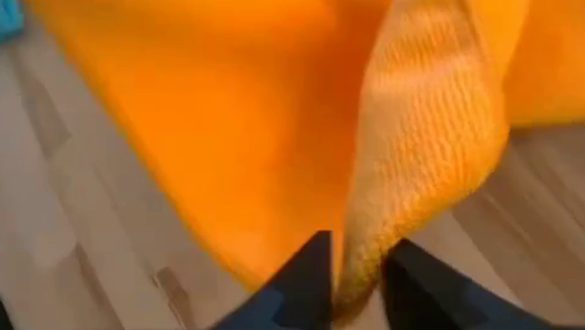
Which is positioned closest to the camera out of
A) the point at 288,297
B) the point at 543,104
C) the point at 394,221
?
the point at 288,297

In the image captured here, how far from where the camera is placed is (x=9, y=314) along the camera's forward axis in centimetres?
31.9

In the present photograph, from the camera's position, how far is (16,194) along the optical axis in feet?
1.074

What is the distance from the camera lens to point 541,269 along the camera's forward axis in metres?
0.185

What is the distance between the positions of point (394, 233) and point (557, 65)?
0.480 ft

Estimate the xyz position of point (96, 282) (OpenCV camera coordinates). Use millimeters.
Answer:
(-139, 83, 289)

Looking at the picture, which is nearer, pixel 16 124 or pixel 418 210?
pixel 418 210

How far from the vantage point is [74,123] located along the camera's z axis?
31.0 centimetres

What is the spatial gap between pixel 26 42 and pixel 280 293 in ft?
1.190

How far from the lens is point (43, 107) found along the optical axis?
1.061ft

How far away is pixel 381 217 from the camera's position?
8.9 cm

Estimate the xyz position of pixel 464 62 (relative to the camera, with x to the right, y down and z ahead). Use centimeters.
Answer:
(4.1, -2.5, 9.5)

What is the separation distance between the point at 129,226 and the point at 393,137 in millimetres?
236

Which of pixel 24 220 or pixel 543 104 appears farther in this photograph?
pixel 24 220

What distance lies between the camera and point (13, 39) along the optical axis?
1.128 ft

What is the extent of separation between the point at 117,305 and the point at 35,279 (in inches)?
3.20

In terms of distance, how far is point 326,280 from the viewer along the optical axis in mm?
75

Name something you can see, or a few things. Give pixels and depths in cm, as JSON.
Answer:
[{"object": "orange towel", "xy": [358, 269], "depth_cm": 8.8}]
